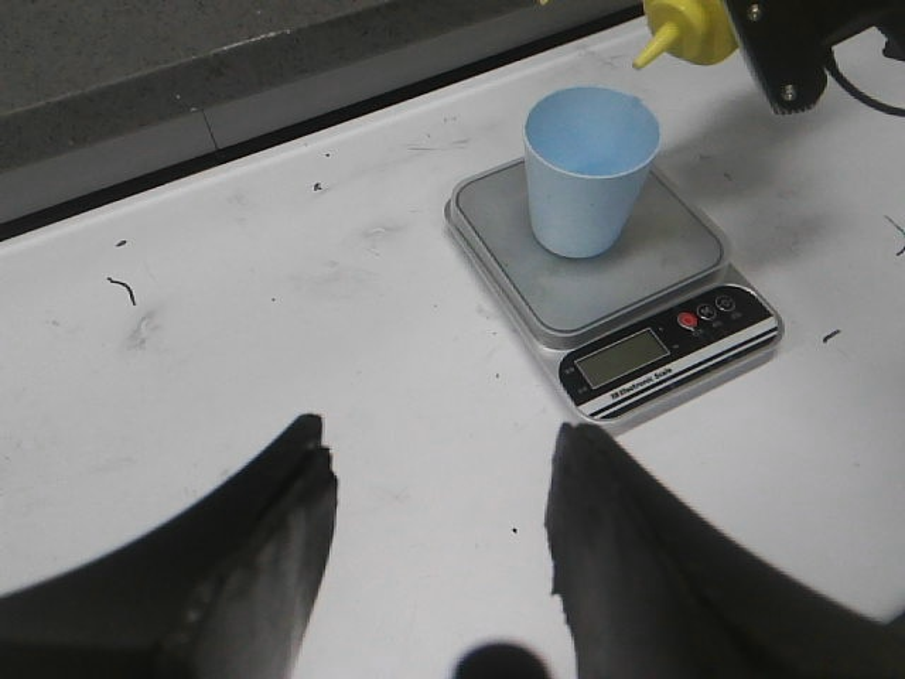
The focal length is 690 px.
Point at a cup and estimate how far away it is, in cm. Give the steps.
Position in the image: (591, 137)
Opposite edges: (591, 86), (591, 255)
Span in the image = 255 − 86 = 169 px
True span ≈ 9.9 cm
Distance from the camera = focal length × true span / span in the image = 690 × 9.9 / 169 = 40.4 cm
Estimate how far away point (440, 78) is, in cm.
60.6
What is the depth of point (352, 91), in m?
0.572
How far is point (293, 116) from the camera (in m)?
0.565
